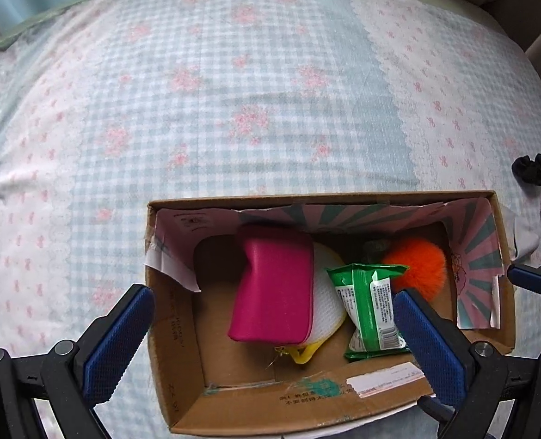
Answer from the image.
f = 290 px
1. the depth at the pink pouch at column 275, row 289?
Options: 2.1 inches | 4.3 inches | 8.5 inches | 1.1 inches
8.5 inches
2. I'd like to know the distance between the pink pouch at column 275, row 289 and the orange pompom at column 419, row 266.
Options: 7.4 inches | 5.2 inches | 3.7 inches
5.2 inches
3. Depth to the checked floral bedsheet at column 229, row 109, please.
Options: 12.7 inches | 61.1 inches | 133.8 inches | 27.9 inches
12.7 inches
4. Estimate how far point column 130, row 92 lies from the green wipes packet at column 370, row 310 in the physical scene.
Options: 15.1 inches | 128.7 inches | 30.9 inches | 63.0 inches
15.1 inches
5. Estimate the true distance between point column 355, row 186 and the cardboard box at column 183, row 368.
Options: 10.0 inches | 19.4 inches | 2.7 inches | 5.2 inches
10.0 inches
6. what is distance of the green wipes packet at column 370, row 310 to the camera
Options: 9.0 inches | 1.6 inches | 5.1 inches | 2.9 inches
9.0 inches
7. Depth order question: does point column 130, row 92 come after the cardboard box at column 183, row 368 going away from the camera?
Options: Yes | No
Yes
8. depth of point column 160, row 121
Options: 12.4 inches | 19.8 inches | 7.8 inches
12.4 inches
